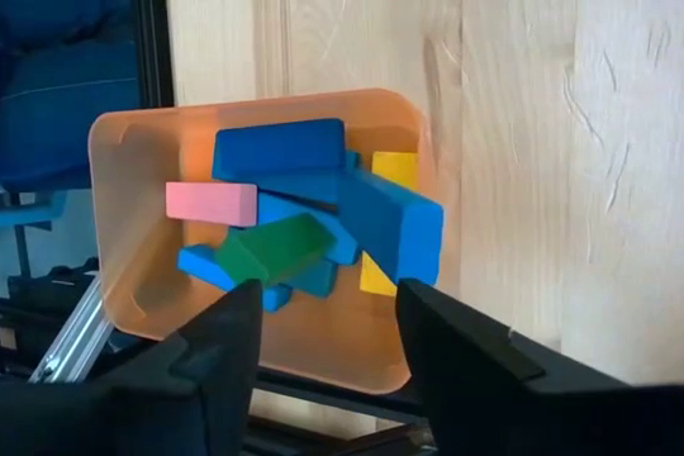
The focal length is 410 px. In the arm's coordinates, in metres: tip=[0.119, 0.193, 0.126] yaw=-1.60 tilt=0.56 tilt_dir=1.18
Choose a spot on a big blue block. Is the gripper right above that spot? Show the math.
Big blue block: at (392, 228)
Where the gripper would land: (384, 264)
Gap right in the picture ≈ 0.002 m
Gap up in the picture ≈ 0.012 m
Picture right, in the arm's axes = (cos(yaw), sin(yaw)) = (cos(-1.60), sin(-1.60)) = (-0.029, -1.000)
Picture up, in the arm's axes = (-sin(yaw), cos(yaw)) = (1.000, -0.029)
Move = gap right * picture right + gap up * picture up = 0.002 * (-0.029, -1.000) + 0.012 * (1.000, -0.029) = (0.012, -0.002) m
Goal = tip + move = (0.119, 0.193) + (0.012, -0.002) = (0.131, 0.191) m
Distance to move = sqrt(0.012^2 + (-0.002)^2) = 0.012 m
Lined up (within 0.02 m)? 0.012 < 0.02, so yes
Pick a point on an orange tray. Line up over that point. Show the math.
Orange tray: at (127, 202)
Where the gripper would land: (384, 264)
Gap right in the picture ≈ -0.172 m
Gap up in the picture ≈ 0.009 m
Picture right, in the arm's axes = (cos(yaw), sin(yaw)) = (cos(-1.60), sin(-1.60)) = (-0.029, -1.000)
Picture up, in the arm's axes = (-sin(yaw), cos(yaw)) = (1.000, -0.029)
Move = gap right * picture right + gap up * picture up = -0.172 * (-0.029, -1.000) + 0.009 * (1.000, -0.029) = (0.014, 0.172) m
Goal = tip + move = (0.119, 0.193) + (0.014, 0.172) = (0.133, 0.365) m
Distance to move = sqrt(0.014^2 + 0.172^2) = 0.173 m
Lined up before moving (within 0.02 m)? 0.173 >= 0.02, so no
